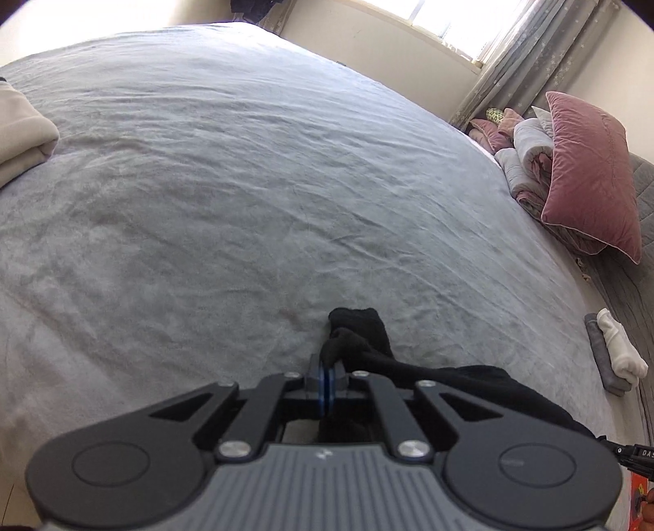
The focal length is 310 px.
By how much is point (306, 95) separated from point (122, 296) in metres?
0.635

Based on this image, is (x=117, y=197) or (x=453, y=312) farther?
(x=453, y=312)

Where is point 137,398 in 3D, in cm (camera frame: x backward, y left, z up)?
(-14.5, 10.9, -6.4)

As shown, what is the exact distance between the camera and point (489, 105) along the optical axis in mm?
1810

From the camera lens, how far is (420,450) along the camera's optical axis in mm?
60

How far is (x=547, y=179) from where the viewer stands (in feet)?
2.787

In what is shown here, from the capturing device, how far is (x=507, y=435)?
59 mm

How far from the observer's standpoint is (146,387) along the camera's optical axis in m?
0.152

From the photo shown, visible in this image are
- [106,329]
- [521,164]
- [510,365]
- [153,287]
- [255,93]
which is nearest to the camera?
[106,329]

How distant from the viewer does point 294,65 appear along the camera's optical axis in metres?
0.818

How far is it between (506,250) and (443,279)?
29.4 cm

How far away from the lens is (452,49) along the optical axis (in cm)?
175.3

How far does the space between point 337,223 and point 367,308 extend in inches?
4.31

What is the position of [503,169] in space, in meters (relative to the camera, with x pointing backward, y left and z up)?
(-1.148, -0.820, 0.543)

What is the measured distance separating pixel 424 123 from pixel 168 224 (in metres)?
1.074

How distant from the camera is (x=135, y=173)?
247 mm

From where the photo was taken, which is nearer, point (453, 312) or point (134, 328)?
point (134, 328)

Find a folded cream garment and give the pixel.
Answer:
[23,135]
